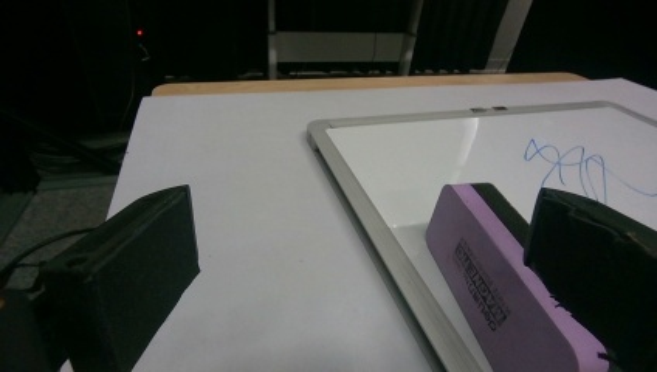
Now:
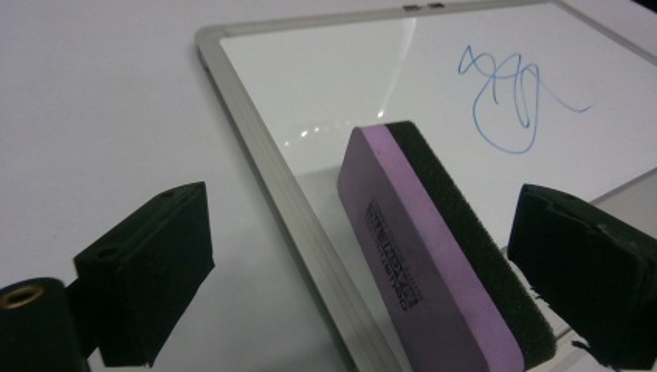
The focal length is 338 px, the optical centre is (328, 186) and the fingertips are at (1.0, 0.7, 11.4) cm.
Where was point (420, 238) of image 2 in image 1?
[506, 260]
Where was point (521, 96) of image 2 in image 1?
[588, 180]
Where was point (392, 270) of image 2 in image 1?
[481, 296]
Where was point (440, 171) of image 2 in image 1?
[518, 217]
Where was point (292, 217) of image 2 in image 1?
[389, 257]
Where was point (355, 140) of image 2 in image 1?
[445, 194]
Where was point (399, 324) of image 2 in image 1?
[487, 345]
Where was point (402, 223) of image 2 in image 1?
[489, 252]
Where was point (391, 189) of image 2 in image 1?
[478, 226]
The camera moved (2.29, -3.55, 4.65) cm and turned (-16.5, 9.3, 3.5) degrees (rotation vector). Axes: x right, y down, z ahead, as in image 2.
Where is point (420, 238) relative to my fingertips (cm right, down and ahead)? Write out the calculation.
In image 1: (506, 260)
Lens distortion: small
With the camera's turn undone = (506, 260) rotated by (16.5, -9.3, -3.5) degrees = (439, 151)
Disparity in y = 151 − 238 = -87 px
Pixels from centre = 151 − 186 = -35 px
Depth = (focal length × move down − pixels from centre × move ahead) / disparity = (338 × (-3.55) − (-35) × 4.65) / (-87) = (-1199.9 − (-162.75)) / (-87) = -1037.15 / (-87) = 11.9 cm
Right of the camera = (x − centre x) × depth / focal length = (420 − 328) × 11.9 / 338 = 3.2 cm
Down from the camera = (y − centre y) × depth / focal length = (238 − 186) × 11.9 / 338 = 1.8 cm
Offset = (right, down, depth) − fingertips = (3.2, 1.8, 11.9) − (1.0, 0.7, 11.4) = (2.2, 1.1, 0.5) cm
Between the fingers? maybe
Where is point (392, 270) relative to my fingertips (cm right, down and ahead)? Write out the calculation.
In image 1: (481, 296)
Lens distortion: small
With the camera's turn undone = (481, 296) rotated by (16.5, -9.3, -3.5) degrees = (416, 185)
Disparity in y = 185 − 270 = -85 px
Pixels from centre = 185 − 186 = -1 px
Depth = (focal length × move down − pixels from centre × move ahead) / disparity = (338 × (-3.55) − (-1) × 4.65) / (-85) = (-1199.9 − (-4.65)) / (-85) = -1195.25 / (-85) = 14.1 cm
Right of the camera = (x − centre x) × depth / focal length = (392 − 328) × 14.1 / 338 = 2.7 cm
Down from the camera = (y − centre y) × depth / focal length = (270 − 186) × 14.1 / 338 = 3.5 cm
Offset = (right, down, depth) − fingertips = (2.7, 3.5, 14.1) − (1.0, 0.7, 11.4) = (1.7, 2.8, 2.7) cm
Between the fingers? no
